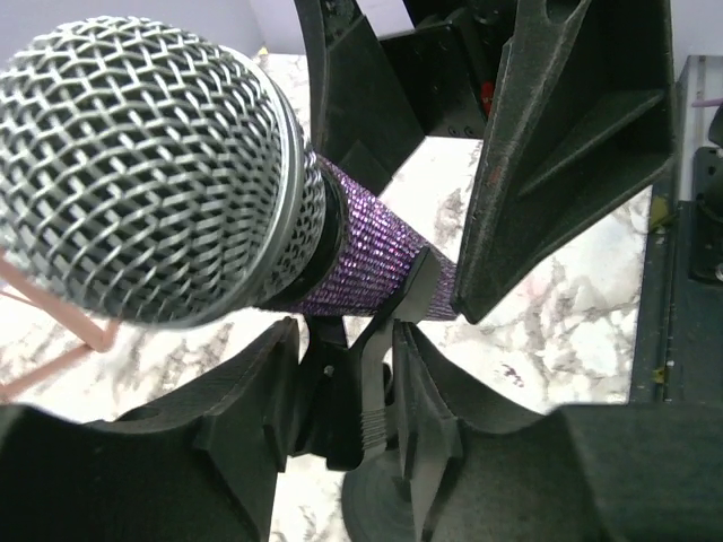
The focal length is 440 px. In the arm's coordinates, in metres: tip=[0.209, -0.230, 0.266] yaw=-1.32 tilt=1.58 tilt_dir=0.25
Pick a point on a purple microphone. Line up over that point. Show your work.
Purple microphone: at (170, 200)
Going straight down, the gripper lands at: (345, 332)
Gap right in the image ≈ -0.002 m
Gap up in the image ≈ -0.039 m (measured in the arm's xy plane; from this camera angle, the point appears above the landing spot)
Image right, in the arm's axes = (cos(yaw), sin(yaw)) = (cos(-1.32), sin(-1.32)) = (0.248, -0.969)
Image up, in the arm's axes = (-sin(yaw), cos(yaw)) = (0.969, 0.248)
Move = gap right · image right + gap up · image up = -0.002 · (0.248, -0.969) + (-0.039) · (0.969, 0.248) = (-0.038, -0.008) m
Goal = tip + move = (0.209, -0.230) + (-0.038, -0.008) = (0.171, -0.238) m
Distance to move = √((-0.038)² + (-0.008)²) = 0.039 m
Lined up before moving (within 0.02 m)? 0.039 ≥ 0.02, so no
